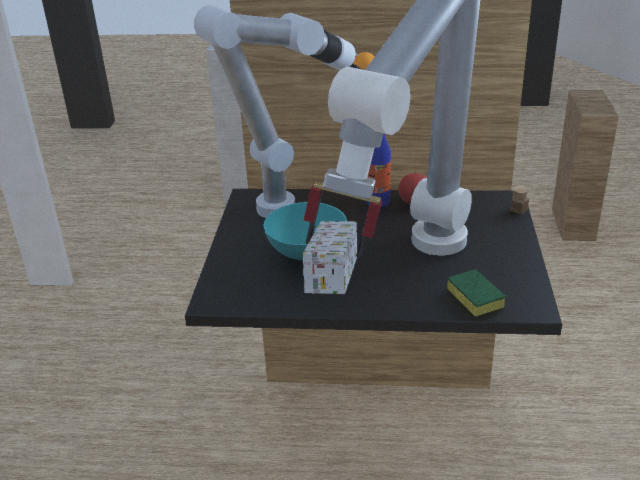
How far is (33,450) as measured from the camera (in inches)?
96.79

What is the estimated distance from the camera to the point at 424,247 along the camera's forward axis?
1.70 metres

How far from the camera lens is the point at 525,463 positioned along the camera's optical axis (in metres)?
2.34

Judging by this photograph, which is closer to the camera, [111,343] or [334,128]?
[334,128]

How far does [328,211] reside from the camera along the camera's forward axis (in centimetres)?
176.7

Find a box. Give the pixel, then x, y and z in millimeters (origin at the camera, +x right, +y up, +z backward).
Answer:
(330, 258), at (17, -30, -1251)

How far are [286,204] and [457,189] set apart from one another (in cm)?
42.5

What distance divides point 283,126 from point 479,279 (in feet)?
2.73

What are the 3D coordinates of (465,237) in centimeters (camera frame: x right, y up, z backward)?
(32.3, 0.6, -170.5)

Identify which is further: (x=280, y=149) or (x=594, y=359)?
(x=594, y=359)

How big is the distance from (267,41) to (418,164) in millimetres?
731

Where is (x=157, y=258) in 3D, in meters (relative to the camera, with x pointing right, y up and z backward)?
(-0.716, -0.082, -3.383)

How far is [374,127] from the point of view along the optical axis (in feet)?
4.08

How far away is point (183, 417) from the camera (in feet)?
8.39

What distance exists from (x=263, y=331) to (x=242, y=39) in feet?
3.99

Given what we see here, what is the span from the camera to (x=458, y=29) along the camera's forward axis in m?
1.48

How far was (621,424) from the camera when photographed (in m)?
2.46

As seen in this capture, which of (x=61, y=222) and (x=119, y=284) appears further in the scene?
(x=61, y=222)
